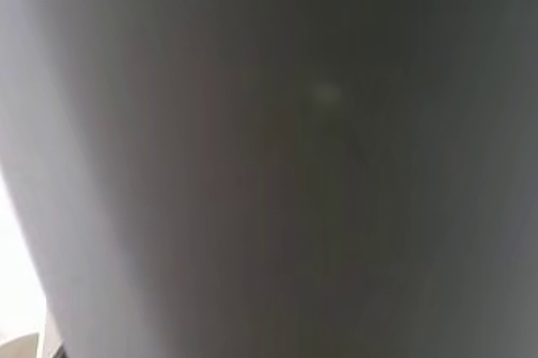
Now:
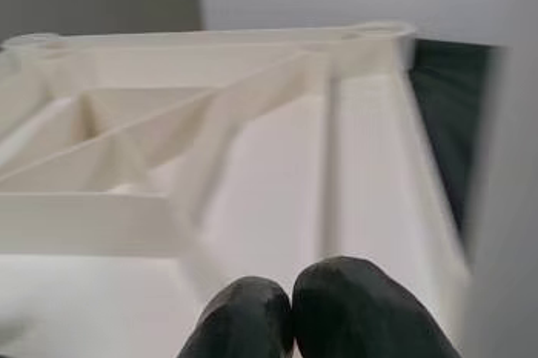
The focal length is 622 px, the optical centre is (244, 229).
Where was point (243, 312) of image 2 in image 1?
on the gripper
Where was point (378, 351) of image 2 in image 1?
on the gripper
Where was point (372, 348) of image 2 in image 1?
on the gripper
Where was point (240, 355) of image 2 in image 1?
on the gripper
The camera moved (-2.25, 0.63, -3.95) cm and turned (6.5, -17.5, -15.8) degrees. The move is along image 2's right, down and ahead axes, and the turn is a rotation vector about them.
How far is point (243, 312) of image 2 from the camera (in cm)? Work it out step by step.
Same point in image 1: it moves with the camera, so can't triangulate
Estimated depth ≈ 8.2 cm
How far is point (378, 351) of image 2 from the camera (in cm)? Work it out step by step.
Same point in image 1: it moves with the camera, so can't triangulate
Estimated depth ≈ 7.0 cm
